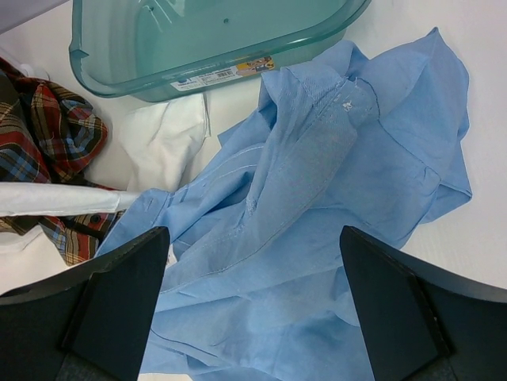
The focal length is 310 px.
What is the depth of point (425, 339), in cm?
7.7
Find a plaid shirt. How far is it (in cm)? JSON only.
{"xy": [51, 134], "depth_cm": 39.7}
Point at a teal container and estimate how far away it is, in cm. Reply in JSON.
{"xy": [154, 51], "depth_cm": 45.8}
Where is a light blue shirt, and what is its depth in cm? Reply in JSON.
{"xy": [305, 172], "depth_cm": 19.0}
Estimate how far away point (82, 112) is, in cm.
42.0
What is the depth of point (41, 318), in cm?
6.3
